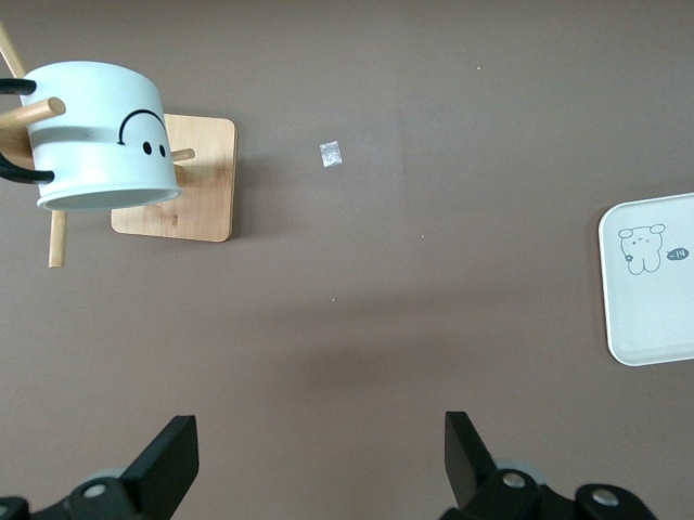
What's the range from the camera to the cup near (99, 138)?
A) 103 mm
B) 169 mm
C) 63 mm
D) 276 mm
D
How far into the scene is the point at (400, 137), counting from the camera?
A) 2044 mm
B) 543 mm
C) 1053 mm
B
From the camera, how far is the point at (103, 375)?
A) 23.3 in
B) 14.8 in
A
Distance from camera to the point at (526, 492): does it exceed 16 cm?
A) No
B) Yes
A
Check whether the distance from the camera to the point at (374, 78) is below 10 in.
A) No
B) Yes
A
